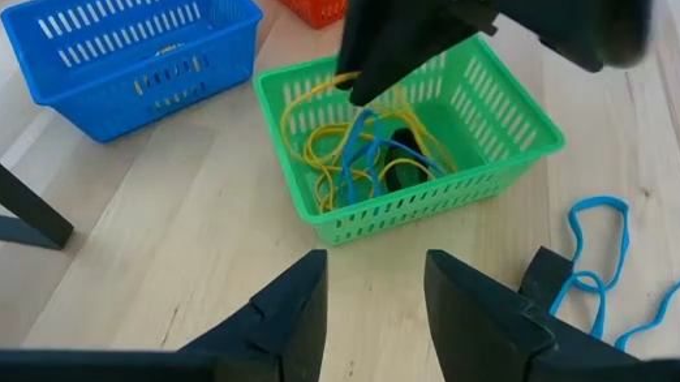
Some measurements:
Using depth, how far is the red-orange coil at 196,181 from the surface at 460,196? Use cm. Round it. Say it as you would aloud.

Not in the image

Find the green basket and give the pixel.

438,192

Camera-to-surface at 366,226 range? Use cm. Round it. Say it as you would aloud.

Twenty-four centimetres

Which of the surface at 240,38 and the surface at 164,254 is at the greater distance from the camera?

The surface at 240,38

